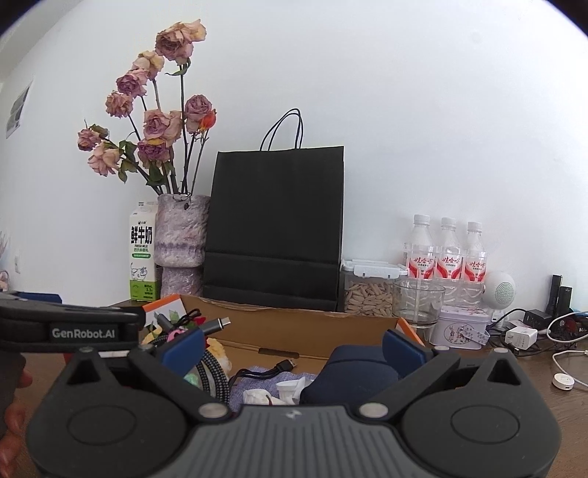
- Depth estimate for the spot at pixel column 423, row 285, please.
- It's about 435 millimeters away.
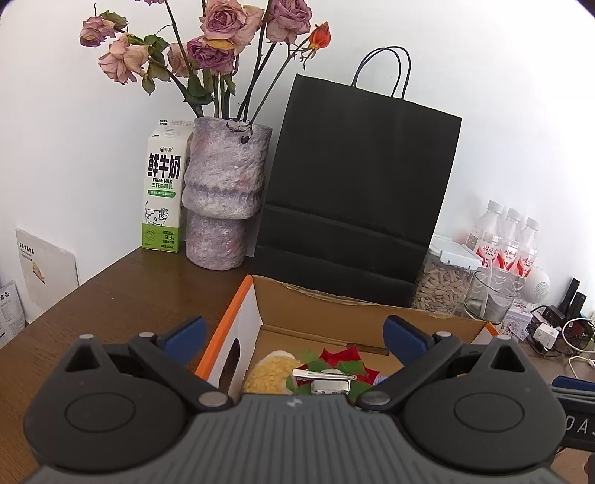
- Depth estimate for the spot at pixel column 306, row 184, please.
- It's about 387 millimeters away.
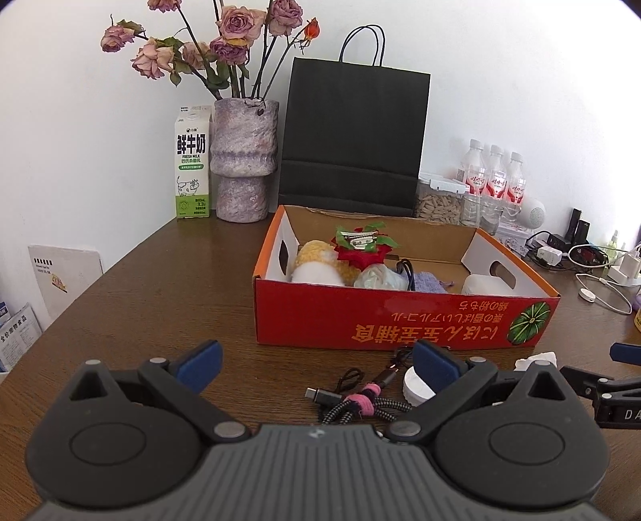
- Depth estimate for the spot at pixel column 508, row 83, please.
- It's about 507 millimeters away.
